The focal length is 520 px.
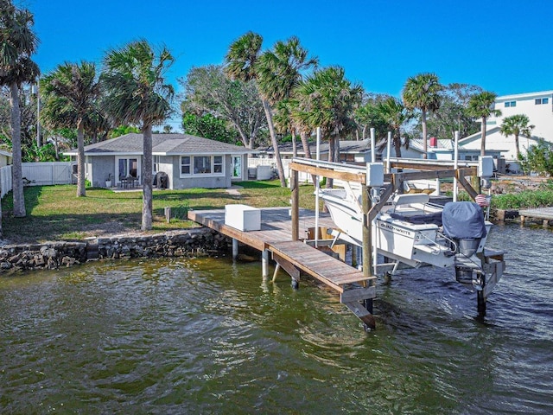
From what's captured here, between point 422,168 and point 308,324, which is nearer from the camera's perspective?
point 308,324

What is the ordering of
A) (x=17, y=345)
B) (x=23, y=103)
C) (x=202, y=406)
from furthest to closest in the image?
(x=23, y=103)
(x=17, y=345)
(x=202, y=406)

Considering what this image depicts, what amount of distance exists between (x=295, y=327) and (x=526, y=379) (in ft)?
14.4

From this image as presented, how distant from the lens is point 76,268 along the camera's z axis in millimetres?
14875

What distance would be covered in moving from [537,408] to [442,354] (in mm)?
2019

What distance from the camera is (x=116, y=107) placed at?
16.2 meters

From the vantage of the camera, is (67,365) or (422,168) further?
(422,168)

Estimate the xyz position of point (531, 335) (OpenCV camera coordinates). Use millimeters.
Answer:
(5039, 2515, 10188)

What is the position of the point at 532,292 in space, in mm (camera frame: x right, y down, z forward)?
(6413, 2131, 12922)

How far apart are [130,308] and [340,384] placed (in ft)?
18.3

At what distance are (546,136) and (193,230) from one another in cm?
4143

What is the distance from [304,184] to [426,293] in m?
19.9

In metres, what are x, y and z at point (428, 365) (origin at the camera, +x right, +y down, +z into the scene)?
(2.64, 2.74, 8.98)

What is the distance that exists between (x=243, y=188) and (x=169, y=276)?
15169 mm

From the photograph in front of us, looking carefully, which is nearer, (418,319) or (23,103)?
(418,319)

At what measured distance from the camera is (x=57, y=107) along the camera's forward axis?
24.2 meters

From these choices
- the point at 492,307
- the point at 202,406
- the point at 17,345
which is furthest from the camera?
the point at 492,307

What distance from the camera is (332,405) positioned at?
7.66 metres

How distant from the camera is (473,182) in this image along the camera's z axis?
38.1 ft

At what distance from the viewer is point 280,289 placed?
13.3 meters

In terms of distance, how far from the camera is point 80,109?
24516 mm

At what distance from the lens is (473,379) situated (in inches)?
334

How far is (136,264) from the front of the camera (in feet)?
51.0
